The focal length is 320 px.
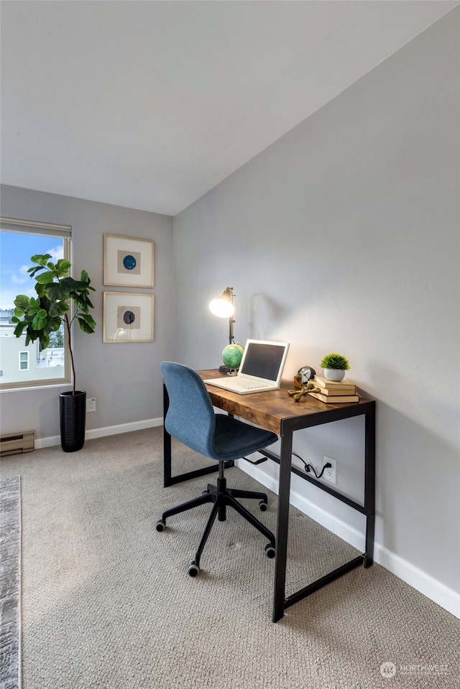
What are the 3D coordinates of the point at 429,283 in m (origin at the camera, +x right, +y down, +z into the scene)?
(0.84, -0.26, 1.36)

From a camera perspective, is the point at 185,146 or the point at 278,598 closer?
the point at 278,598

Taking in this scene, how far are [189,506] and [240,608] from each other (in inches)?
22.8

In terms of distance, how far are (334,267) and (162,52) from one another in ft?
4.23

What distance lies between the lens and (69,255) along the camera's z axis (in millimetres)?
3168

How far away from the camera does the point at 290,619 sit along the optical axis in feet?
4.22

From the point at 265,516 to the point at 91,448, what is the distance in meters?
1.83

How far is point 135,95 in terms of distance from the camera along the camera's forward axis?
172cm

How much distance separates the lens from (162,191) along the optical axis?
296 cm

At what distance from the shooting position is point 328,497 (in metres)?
1.85

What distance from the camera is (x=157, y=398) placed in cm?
364

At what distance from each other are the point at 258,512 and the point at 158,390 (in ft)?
6.52

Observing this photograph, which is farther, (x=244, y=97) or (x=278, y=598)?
(x=244, y=97)

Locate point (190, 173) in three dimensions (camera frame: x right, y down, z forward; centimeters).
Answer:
(-32, -138, 261)

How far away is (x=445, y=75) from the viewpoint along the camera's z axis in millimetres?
1294

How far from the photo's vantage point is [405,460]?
147 cm

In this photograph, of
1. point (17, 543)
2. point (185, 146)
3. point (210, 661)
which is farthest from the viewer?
point (185, 146)

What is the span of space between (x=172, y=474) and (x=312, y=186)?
222 centimetres

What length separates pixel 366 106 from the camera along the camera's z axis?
1591mm

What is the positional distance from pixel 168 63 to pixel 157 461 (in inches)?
103

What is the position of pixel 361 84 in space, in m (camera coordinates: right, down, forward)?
(0.65, -1.29, 1.60)

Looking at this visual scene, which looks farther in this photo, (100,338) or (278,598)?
(100,338)

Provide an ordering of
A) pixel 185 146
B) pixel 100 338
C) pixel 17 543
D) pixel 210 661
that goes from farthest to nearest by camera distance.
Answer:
pixel 100 338 → pixel 185 146 → pixel 17 543 → pixel 210 661
